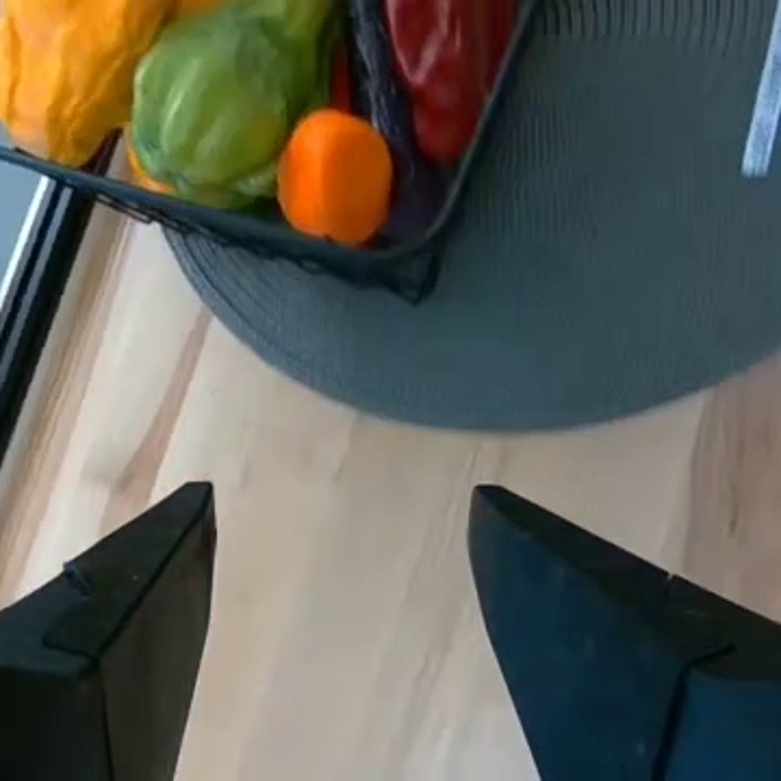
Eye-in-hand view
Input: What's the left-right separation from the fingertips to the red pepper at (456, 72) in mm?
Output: The left/right gap between the gripper fingers and the red pepper at (456, 72) measures 42 mm to the right.
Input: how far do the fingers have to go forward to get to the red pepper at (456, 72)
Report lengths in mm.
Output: In the gripper's forward direction, the gap from the tips to the red pepper at (456, 72) measures 146 mm.
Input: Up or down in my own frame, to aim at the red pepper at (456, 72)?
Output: To aim directly at the red pepper at (456, 72), the end effector must shift, in its own camera frame, up.
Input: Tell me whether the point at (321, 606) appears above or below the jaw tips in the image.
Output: In the image, the point at (321, 606) is below the jaw tips.
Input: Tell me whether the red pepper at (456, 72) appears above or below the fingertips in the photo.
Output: In the photo, the red pepper at (456, 72) is above the fingertips.
